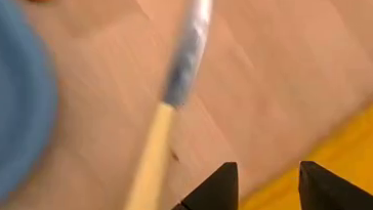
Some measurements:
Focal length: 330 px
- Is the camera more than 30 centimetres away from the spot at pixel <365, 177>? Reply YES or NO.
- NO
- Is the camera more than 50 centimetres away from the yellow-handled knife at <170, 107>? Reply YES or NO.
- NO
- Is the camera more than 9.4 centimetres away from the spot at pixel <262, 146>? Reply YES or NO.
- YES
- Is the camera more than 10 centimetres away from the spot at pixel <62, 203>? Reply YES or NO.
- YES
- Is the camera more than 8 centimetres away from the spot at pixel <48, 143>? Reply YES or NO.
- YES
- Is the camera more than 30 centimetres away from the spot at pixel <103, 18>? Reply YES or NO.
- NO
